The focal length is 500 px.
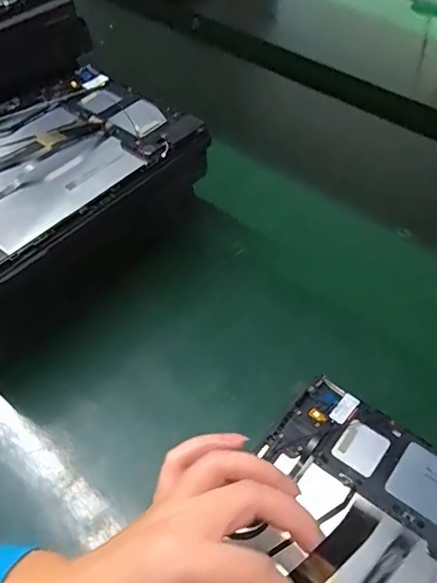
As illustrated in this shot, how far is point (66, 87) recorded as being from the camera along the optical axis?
46.5cm

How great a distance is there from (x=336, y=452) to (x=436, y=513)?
6.7 cm

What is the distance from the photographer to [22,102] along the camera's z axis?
0.443 metres

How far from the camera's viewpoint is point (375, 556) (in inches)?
10.78

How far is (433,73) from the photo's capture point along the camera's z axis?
1.167 m

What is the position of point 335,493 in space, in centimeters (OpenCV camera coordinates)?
(7.1, 12.4, 29.6)

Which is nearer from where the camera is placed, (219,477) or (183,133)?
(219,477)

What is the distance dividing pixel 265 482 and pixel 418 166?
689 mm

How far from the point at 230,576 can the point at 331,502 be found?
0.109 metres

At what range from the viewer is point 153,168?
399 mm

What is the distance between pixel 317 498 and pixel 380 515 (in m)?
0.038

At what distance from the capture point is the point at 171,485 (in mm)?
248

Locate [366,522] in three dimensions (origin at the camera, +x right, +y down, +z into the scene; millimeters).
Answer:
(87, 137, 285)

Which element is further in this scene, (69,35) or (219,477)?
(69,35)

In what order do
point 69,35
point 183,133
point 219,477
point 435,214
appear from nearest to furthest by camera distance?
point 219,477 < point 183,133 < point 69,35 < point 435,214

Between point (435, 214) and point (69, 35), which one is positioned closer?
point (69, 35)

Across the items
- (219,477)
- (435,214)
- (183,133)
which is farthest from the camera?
(435,214)

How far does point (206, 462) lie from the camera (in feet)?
0.807

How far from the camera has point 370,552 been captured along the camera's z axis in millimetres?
275

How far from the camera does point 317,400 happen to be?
33.8cm

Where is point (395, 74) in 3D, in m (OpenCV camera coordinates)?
(0.372, -0.447, 1.108)

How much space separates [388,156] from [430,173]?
0.069m

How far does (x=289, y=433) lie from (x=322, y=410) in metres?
0.029
